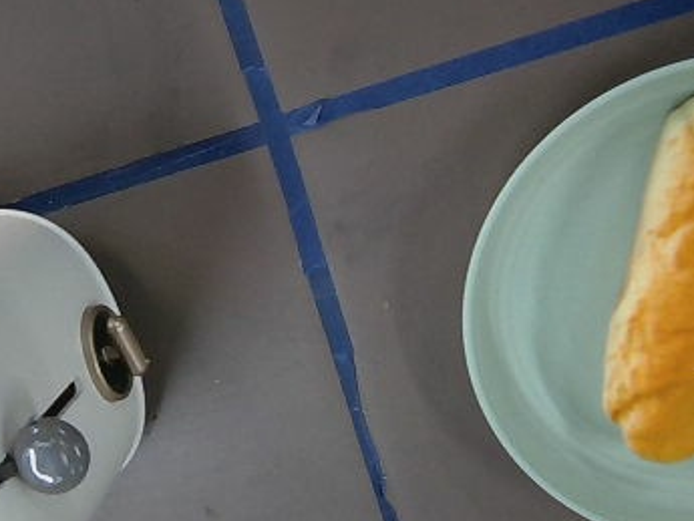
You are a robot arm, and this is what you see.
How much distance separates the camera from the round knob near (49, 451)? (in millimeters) The z-distance from the camera to the round knob near (49, 451) is 282 millimeters.
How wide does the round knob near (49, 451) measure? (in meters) The real width of the round knob near (49, 451) is roughly 0.023 meters.
